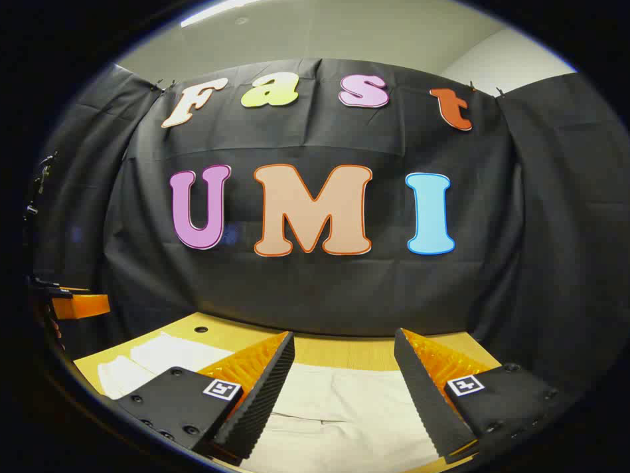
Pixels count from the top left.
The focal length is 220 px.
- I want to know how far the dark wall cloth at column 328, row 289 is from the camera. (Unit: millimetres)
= 645
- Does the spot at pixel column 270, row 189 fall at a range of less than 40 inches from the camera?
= Yep
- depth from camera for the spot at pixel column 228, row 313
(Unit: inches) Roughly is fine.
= 28
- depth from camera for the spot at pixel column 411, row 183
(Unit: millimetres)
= 608
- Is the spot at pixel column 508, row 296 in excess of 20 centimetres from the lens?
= Yep
